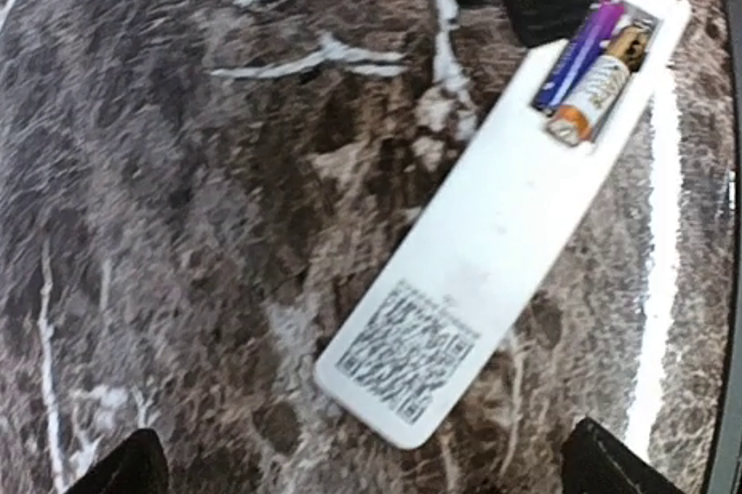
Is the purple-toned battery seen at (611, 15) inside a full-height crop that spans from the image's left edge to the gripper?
No.
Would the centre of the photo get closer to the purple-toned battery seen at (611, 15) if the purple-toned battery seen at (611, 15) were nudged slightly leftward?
Yes.
